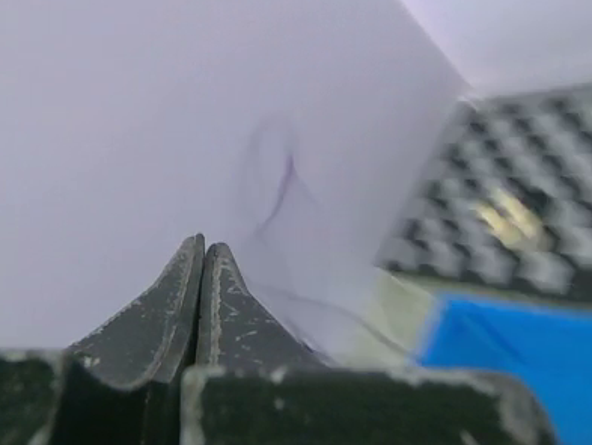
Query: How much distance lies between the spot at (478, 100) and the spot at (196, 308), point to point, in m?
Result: 0.973
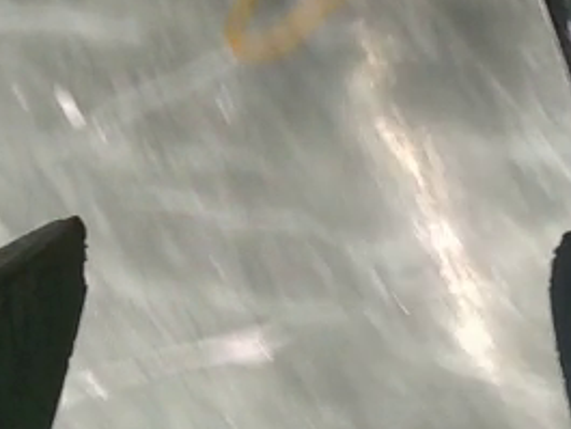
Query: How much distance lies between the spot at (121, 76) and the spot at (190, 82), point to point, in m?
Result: 0.020
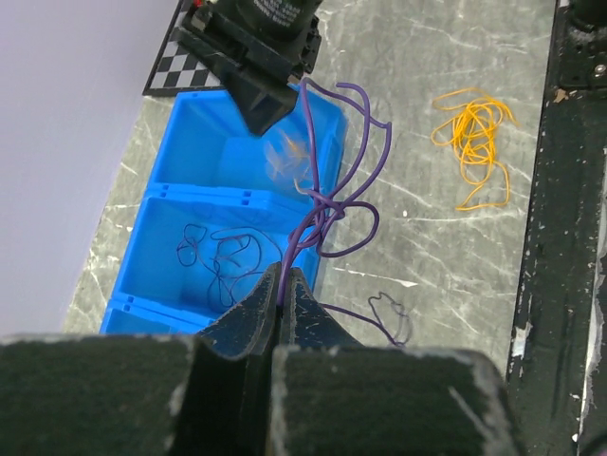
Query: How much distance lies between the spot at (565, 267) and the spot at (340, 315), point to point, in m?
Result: 0.248
